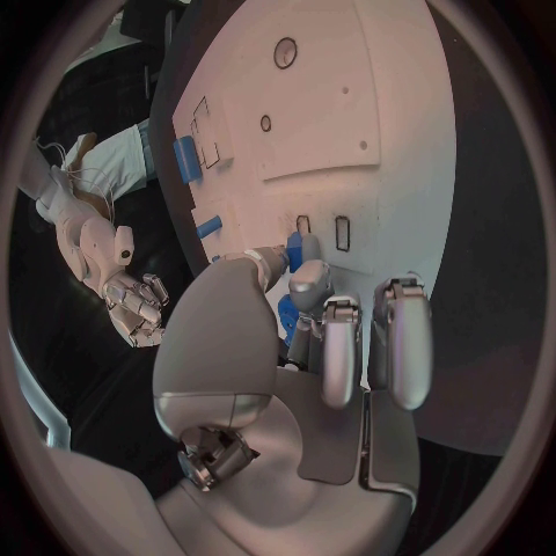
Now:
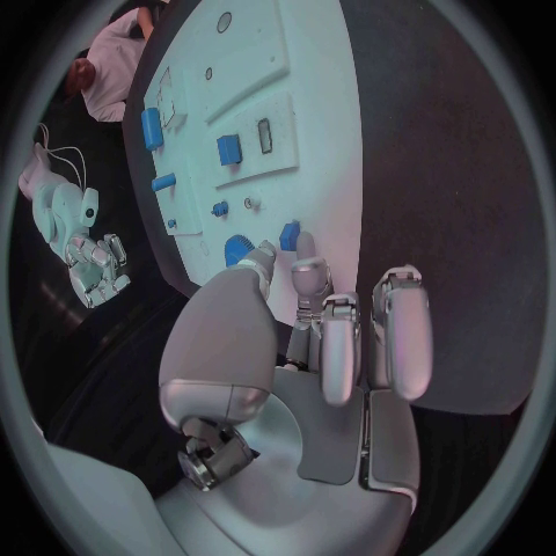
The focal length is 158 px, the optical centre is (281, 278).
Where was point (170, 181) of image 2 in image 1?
[216, 225]
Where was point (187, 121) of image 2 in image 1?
[233, 164]
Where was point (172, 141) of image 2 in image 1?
[213, 180]
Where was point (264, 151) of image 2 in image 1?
[339, 247]
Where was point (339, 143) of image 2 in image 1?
[417, 264]
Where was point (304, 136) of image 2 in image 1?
[384, 245]
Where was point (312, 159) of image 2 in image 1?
[387, 269]
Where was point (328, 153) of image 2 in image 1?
[404, 270]
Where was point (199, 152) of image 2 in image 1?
[252, 206]
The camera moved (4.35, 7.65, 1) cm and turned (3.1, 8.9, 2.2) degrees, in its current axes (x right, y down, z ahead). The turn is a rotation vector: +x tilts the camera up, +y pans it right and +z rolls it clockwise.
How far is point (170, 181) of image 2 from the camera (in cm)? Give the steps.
Match in image 1: (216, 225)
Lens distortion: too large to triangulate
Depth ~ 19.6 cm
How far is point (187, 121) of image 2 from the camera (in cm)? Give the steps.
Match in image 1: (233, 164)
Lens distortion: too large to triangulate
Depth ~ 15.4 cm
